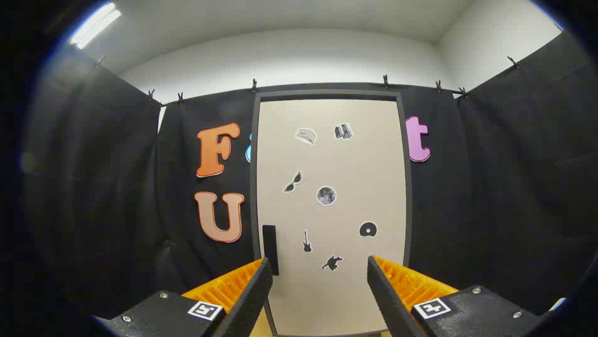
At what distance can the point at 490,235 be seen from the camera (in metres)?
0.68

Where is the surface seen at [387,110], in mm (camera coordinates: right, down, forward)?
(215, -167, 457)

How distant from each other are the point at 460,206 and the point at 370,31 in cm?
200.4

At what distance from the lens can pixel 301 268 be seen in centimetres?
42.7

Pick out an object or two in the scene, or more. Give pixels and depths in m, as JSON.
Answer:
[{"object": "narrow black vertical handle", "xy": [269, 249], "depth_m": 0.431}]

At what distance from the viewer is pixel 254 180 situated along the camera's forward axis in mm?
468

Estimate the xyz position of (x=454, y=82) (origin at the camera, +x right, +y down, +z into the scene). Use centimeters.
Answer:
(141.0, -95.5, 135.1)

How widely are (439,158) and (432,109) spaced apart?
0.34 m

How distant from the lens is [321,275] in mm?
419

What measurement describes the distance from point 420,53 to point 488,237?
1870 millimetres

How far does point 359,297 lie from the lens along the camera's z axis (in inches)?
15.71

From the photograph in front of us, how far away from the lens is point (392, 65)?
1.41 metres

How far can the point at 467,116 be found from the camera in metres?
0.93

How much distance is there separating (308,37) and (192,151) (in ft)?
4.90

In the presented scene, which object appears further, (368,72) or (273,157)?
(368,72)

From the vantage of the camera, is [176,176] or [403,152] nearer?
[403,152]

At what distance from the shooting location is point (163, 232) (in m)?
0.94

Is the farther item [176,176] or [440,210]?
[176,176]
